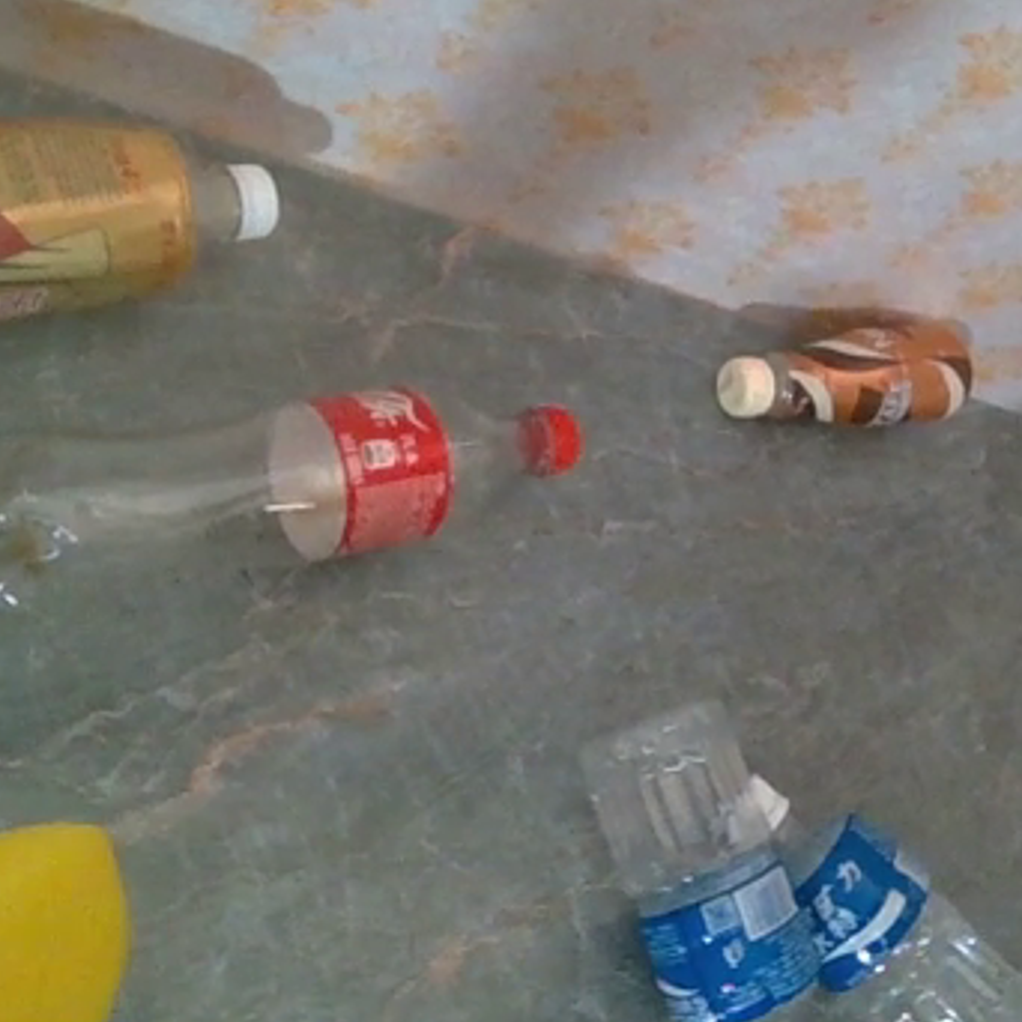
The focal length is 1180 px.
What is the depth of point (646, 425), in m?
0.615
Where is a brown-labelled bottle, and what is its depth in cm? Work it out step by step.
Location: (903, 369)
Edges: (839, 334), (850, 423)
Span in the image = sqrt((850 - 839)**2 + (423 - 334)**2) = 90 px
Real span ~ 5.2 cm
Distance from the camera = focal length * real span / span in the image = 1180 * 5.2 / 90 = 68.2 cm
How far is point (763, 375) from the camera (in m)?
0.641
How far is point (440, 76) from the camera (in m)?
0.520
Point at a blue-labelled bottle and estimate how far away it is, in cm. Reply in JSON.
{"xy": [909, 969], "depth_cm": 49.1}
